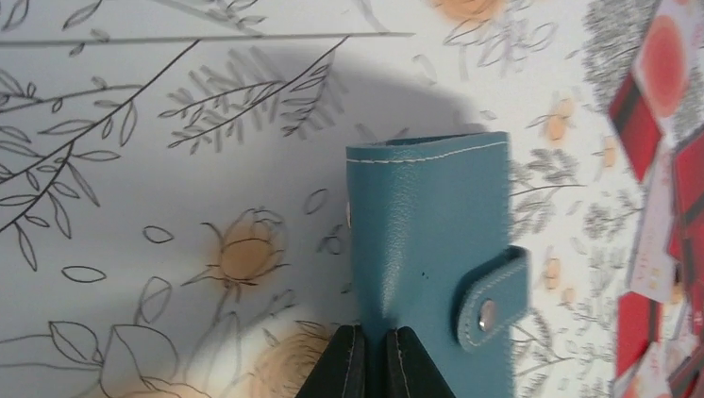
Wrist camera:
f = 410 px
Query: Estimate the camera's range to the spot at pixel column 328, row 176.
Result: around 11.3 centimeters
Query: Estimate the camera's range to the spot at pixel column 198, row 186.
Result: around 9.6 centimeters
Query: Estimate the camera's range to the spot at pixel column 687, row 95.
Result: around 23.5 centimeters
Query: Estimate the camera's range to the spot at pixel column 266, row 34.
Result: around 10.2 centimeters
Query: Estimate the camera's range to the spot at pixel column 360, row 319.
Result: around 9.3 centimeters
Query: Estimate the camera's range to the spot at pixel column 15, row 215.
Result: around 7.9 centimeters
